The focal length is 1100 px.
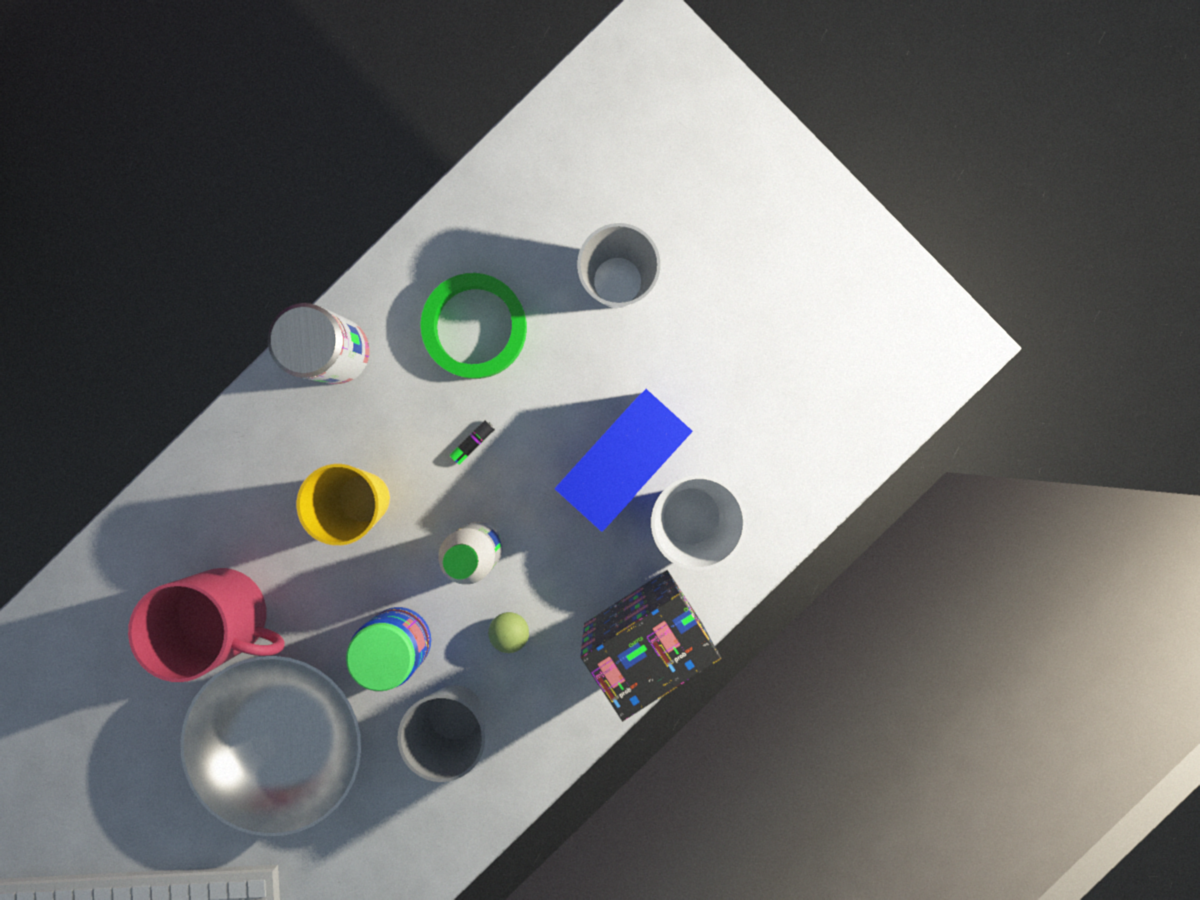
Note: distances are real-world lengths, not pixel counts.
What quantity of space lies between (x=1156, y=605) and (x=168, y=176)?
159.6cm

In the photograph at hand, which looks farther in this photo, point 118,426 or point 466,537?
point 118,426

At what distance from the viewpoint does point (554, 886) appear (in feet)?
5.483

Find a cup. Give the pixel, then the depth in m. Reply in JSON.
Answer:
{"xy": [443, 734], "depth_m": 1.087}

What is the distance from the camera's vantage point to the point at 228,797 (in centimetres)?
106.2

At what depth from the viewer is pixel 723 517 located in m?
1.067

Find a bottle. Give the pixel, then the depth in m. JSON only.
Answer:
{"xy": [470, 553], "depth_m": 0.953}

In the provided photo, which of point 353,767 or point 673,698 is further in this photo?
point 673,698

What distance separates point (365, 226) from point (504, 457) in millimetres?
876

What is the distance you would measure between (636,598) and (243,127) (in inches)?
47.74

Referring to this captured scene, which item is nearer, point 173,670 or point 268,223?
point 173,670

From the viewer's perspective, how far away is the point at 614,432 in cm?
99.7

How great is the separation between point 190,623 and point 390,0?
1.174 metres

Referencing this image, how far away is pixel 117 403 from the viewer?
1826mm

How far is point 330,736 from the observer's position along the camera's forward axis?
3.564 ft

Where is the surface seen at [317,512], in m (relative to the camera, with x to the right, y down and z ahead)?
(-0.263, 0.058, 1.021)

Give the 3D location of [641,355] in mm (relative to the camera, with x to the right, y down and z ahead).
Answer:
(41, -94, 1087)

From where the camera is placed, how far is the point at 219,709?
1.071 meters

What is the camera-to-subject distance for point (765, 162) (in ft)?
3.560
